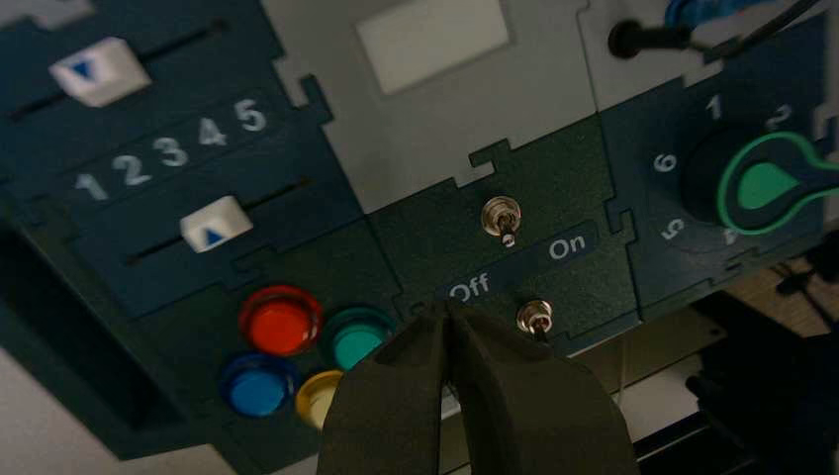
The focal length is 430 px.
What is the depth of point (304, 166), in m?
0.155
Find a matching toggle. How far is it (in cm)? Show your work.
Location: (535, 317)
Endpoints: (516, 319), (551, 319)
Size in the image = 551 - 516 = 35 px
True size ≈ 1.5 cm
Distance = focal length · true size / size in the image = 430 · 1.5 / 35 = 18.4 cm
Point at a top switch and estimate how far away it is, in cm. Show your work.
Location: (500, 219)
Endpoints: (497, 237), (504, 196)
Size in the image = √((504 - 497)² + (237 - 196)²) = 42 px
True size ≈ 1.7 cm
Distance = focal length · true size / size in the image = 430 · 1.7 / 42 = 17.4 cm
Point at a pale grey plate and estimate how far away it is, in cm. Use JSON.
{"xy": [432, 38], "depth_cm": 14.7}
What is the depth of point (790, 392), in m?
0.316
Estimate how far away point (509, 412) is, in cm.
7.5
